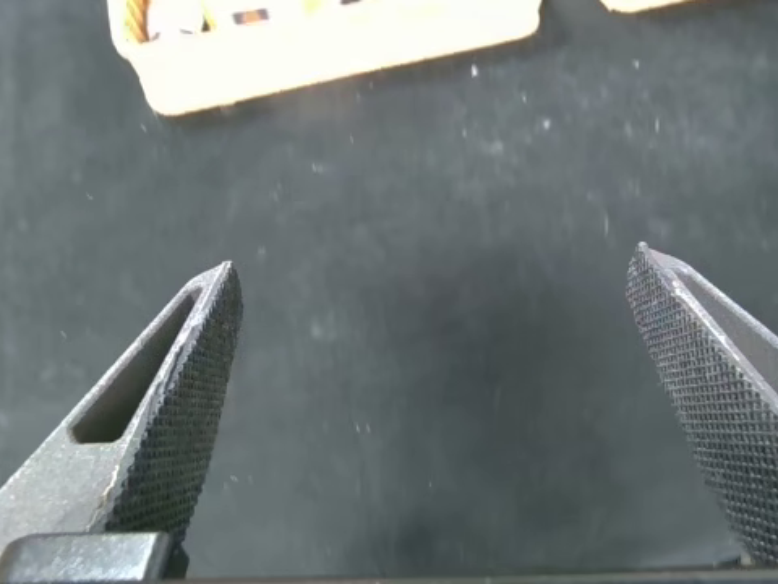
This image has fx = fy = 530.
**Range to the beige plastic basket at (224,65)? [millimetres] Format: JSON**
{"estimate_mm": 460}

